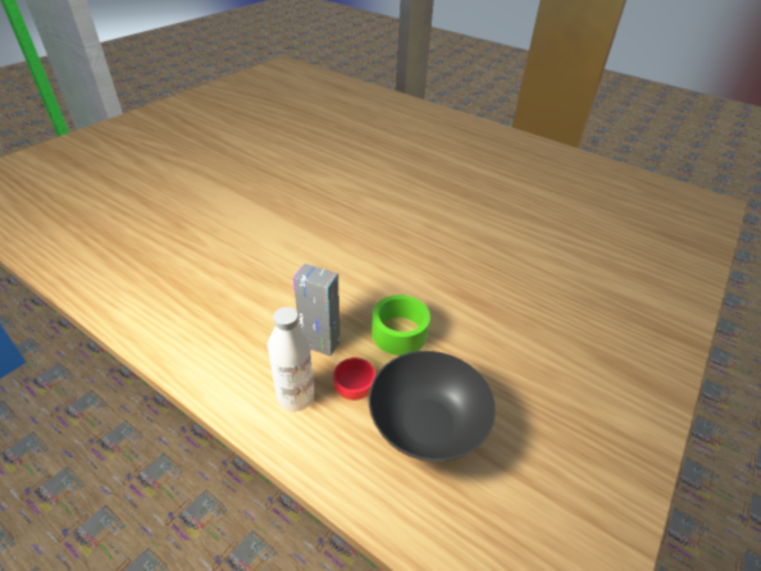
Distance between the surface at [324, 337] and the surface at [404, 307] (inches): 6.2
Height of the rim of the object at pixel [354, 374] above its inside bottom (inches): 0.9
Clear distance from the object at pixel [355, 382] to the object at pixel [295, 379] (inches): 1.2
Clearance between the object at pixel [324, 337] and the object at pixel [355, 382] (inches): 1.3
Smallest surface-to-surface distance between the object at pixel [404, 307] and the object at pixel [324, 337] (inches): 2.2
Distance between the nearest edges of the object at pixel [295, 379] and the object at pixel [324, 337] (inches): 2.4
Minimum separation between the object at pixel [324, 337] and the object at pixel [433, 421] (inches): 4.1
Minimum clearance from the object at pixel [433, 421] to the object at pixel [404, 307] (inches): 1.6
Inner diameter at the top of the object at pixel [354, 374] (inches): 2.3
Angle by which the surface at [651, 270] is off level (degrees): 0
